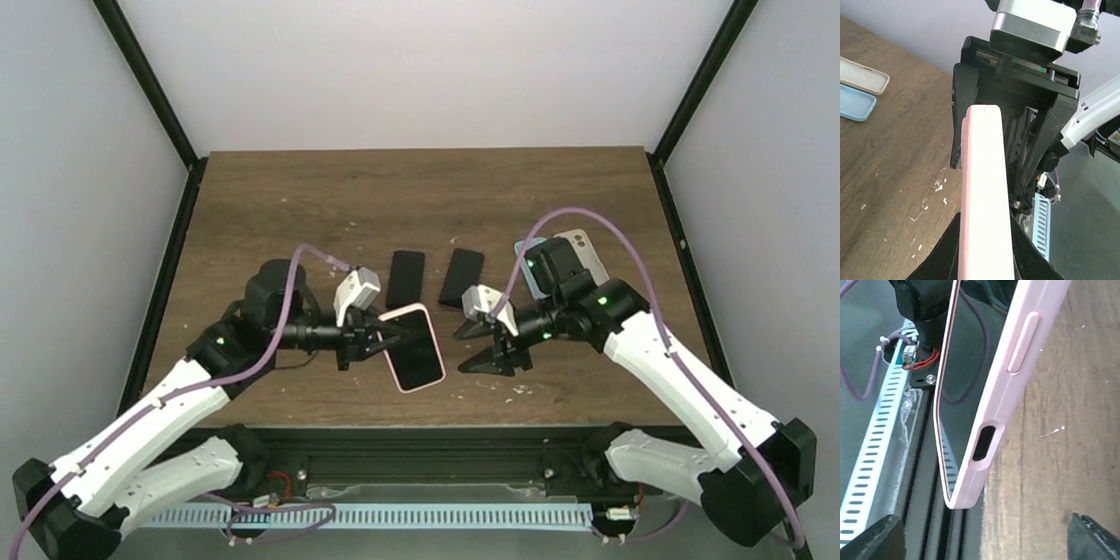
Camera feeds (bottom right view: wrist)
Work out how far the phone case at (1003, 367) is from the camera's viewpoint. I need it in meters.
0.083 m
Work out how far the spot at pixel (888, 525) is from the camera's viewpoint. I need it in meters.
0.083 m
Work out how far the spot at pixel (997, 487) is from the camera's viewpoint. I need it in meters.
0.338 m
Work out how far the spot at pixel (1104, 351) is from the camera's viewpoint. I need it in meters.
0.423 m
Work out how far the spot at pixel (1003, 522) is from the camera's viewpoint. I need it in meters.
0.314 m
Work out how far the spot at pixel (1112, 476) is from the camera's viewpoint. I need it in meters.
0.321 m
